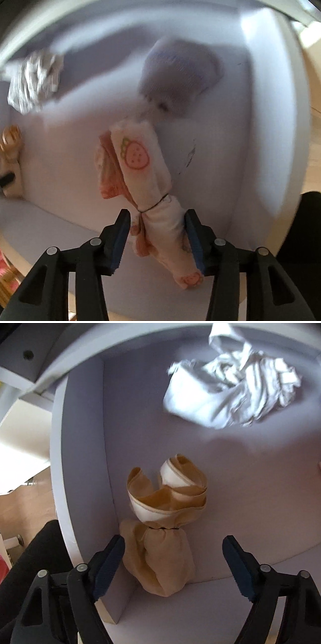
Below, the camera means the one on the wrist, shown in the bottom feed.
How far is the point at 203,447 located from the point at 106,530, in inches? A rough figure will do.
6in.
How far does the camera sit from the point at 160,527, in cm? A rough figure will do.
14cm.
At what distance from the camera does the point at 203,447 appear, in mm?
171mm.
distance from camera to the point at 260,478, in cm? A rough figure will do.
16cm.
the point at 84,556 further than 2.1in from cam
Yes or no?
Yes.
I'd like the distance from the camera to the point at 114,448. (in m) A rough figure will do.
0.19m.
